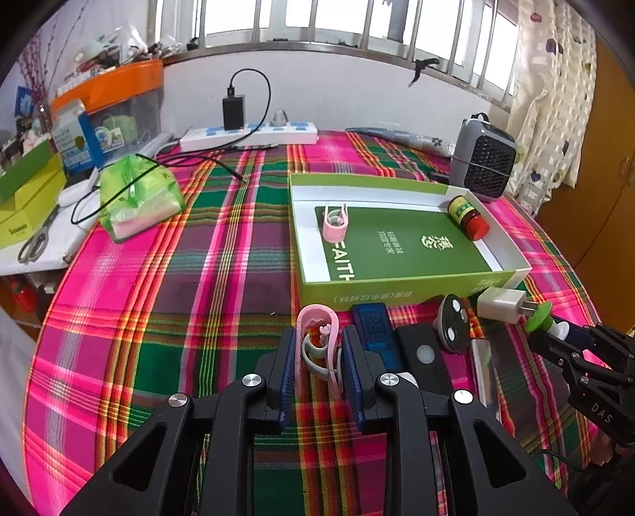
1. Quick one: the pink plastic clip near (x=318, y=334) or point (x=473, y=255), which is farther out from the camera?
point (x=473, y=255)
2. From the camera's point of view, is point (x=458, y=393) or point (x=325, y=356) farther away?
point (x=325, y=356)
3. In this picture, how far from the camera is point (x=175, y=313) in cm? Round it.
16 centimeters
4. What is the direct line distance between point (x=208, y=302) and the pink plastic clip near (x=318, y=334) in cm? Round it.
9 centimeters
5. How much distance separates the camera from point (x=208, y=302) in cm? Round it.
17 centimeters
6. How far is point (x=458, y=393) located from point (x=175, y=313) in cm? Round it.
18 centimeters
